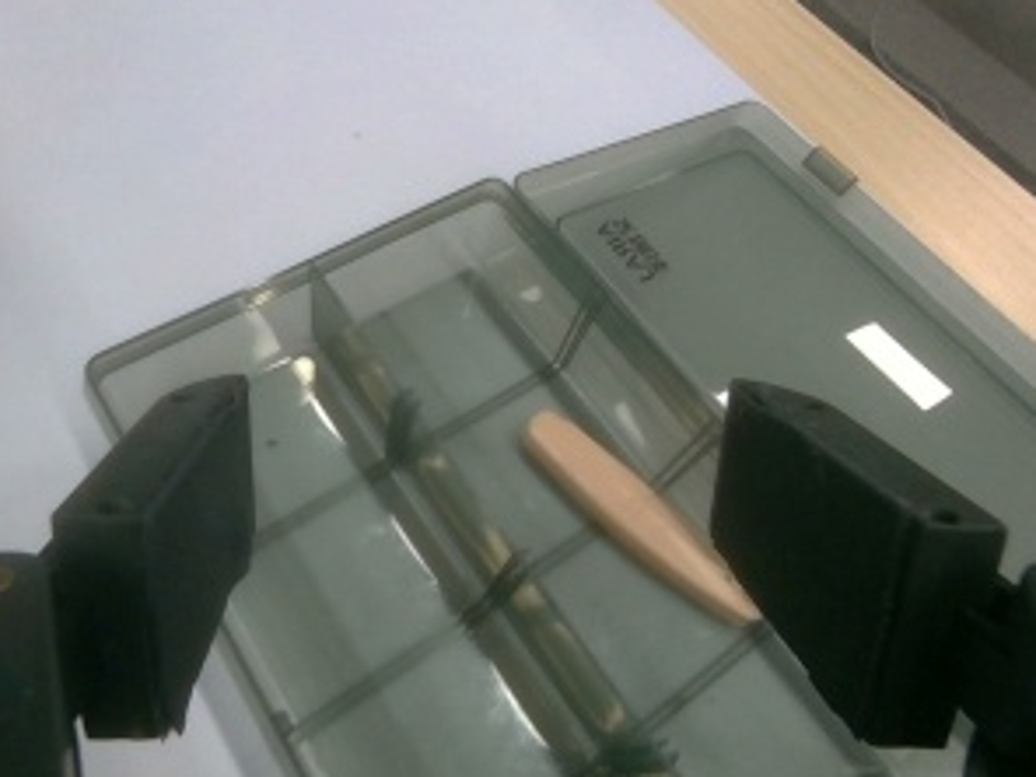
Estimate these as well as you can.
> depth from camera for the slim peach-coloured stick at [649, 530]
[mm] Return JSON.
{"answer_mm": 212}
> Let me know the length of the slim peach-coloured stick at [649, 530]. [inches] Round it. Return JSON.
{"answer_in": 3}
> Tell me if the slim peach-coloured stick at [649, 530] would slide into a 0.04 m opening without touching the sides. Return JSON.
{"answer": true}
